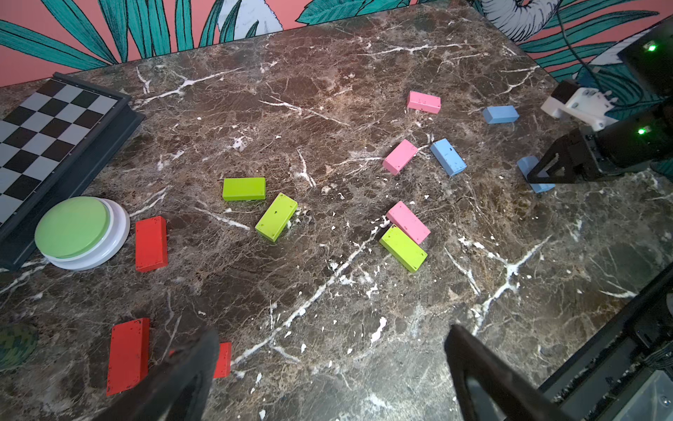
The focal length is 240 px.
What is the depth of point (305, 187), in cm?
36.5
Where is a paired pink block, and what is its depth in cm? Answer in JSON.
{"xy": [400, 215], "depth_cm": 34.4}
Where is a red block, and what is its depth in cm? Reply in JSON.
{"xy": [129, 344], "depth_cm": 24.9}
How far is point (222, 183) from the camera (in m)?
0.354
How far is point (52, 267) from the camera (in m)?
0.285
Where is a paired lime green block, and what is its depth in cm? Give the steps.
Pixel: (396, 240)
Opposite edges: (386, 232), (420, 264)
Size in pixels = sqrt((420 - 386)**2 + (264 - 232)**2) = 47 px
Physical size ~ 6.0 cm
Distance from the camera = focal length * physical size / size in pixels = 240 * 6.0 / 47 = 30.6 cm
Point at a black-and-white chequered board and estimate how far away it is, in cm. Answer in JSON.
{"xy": [54, 110], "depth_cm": 33.4}
